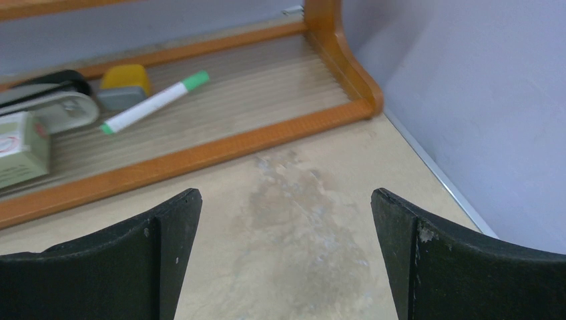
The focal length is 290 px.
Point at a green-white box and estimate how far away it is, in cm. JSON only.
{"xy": [24, 136], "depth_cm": 23.7}
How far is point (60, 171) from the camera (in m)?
0.264
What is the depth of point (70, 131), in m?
0.295
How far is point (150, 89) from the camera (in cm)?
32.0
